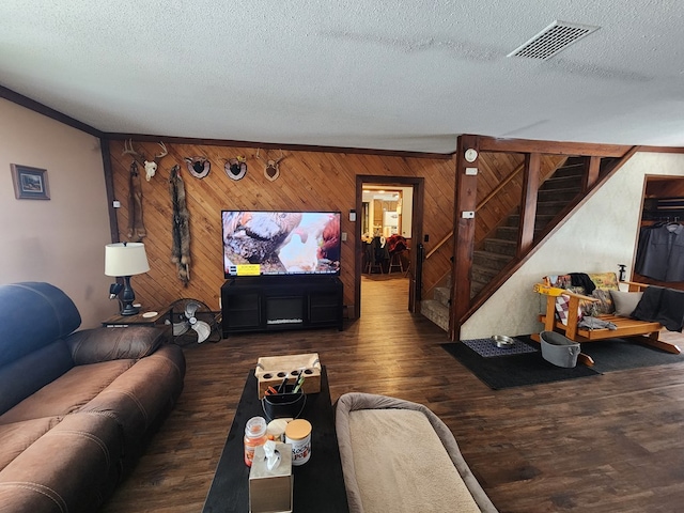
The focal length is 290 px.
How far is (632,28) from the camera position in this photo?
4.58 ft

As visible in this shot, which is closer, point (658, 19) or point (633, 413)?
point (658, 19)

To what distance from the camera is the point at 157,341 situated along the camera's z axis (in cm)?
226

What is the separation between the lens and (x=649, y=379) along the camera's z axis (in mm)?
2703

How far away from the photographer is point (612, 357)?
3.14 m

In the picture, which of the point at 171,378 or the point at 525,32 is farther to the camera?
the point at 171,378

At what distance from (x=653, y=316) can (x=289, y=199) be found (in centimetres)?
457

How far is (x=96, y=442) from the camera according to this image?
1.37 m

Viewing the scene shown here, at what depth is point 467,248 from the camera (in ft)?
11.5

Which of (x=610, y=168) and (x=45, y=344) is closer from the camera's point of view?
(x=45, y=344)

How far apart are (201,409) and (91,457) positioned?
0.96 meters

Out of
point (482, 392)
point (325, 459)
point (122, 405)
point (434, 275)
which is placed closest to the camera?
point (325, 459)

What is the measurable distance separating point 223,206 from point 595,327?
15.0 feet

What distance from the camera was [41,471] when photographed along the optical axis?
3.78 feet

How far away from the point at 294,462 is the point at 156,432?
1372 millimetres

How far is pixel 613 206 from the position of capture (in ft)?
12.5

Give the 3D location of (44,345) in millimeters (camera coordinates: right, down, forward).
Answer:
(-1948, 584, 1904)

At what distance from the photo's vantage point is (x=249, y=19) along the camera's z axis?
138 centimetres

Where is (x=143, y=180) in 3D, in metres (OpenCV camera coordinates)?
(-2.48, -0.96, 3.64)

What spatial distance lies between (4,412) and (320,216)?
9.85 ft

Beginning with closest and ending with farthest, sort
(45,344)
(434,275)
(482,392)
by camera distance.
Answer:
(45,344) < (482,392) < (434,275)

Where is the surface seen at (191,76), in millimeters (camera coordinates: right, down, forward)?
(-1015, -1218, 1968)

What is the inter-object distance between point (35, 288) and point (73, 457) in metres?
1.30
